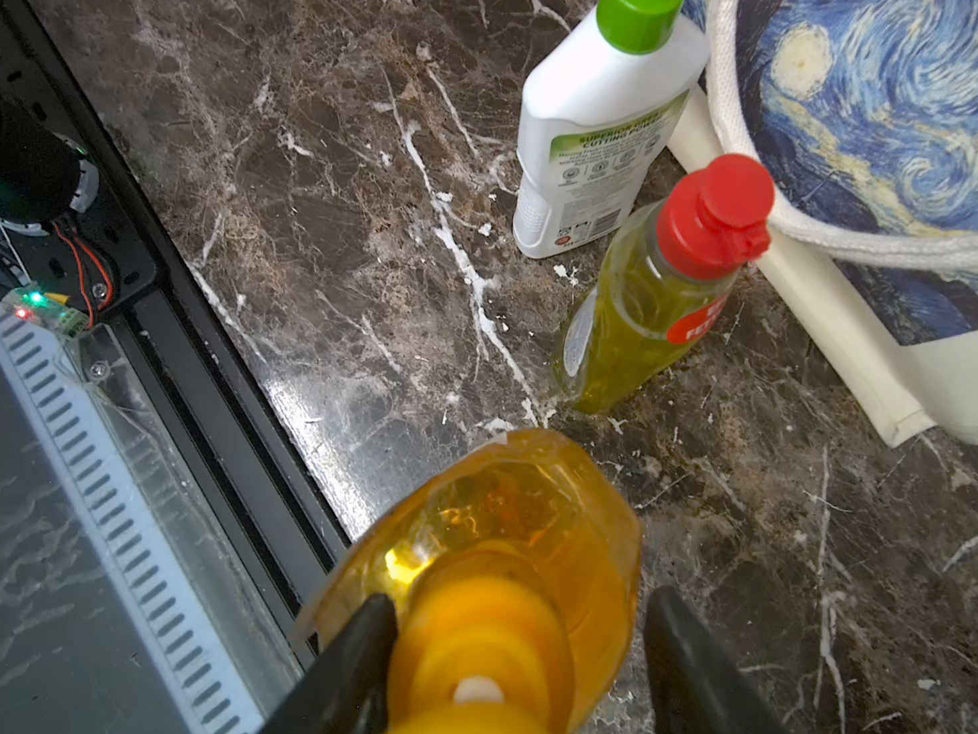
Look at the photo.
1. Which horizontal and vertical shift centers the end effector on the marble at column 306, row 96 (centimetres)?
Left by 17.0 cm, up by 10.3 cm
2. Along the line the hand is pointing, how far ahead of the fingertips does the marble at column 306, row 96 lie (centimetres)?
33.3 cm
